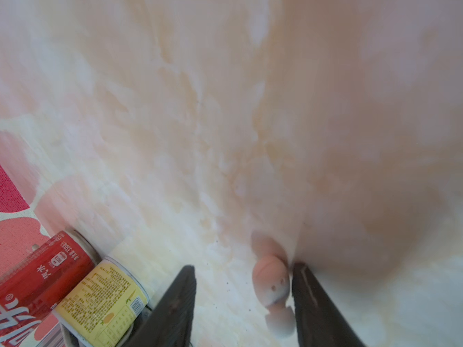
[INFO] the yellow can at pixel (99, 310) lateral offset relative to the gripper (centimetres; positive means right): -14.5
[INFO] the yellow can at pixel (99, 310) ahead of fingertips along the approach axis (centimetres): 7.6
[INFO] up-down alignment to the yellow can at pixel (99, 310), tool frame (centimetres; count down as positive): 15.3
